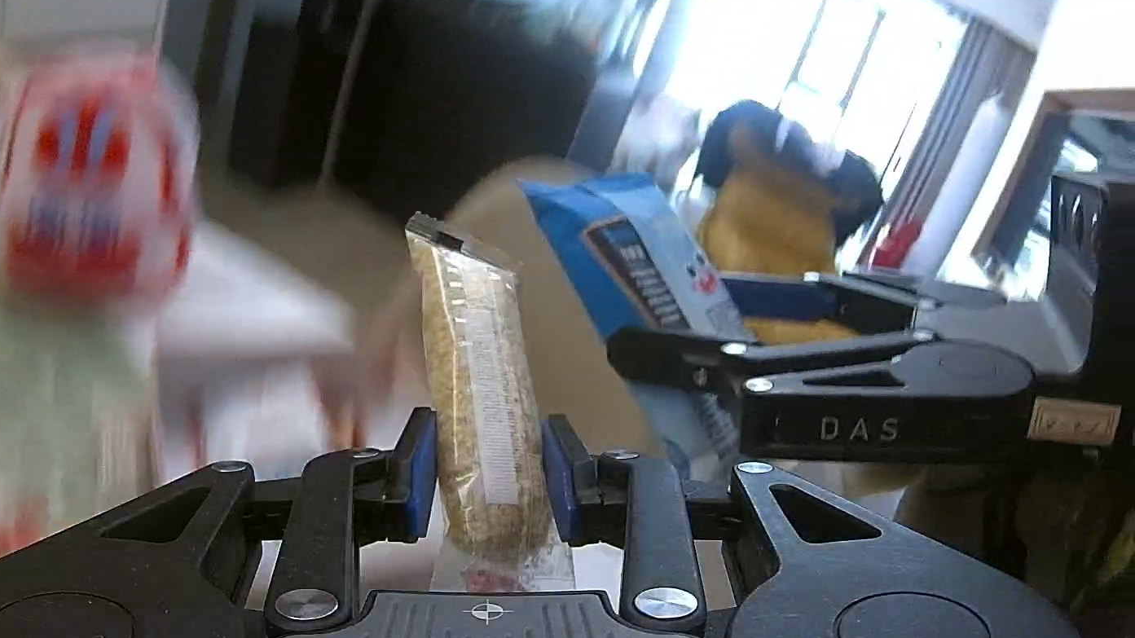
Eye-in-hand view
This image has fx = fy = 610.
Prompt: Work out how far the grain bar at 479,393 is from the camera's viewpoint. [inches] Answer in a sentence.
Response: The estimated depth of the grain bar at 479,393 from the camera is 5.7 in.

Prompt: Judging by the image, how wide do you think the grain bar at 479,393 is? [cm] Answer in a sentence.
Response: A gripper closing on the grain bar at 479,393 needs an opening of about 2.5 cm.

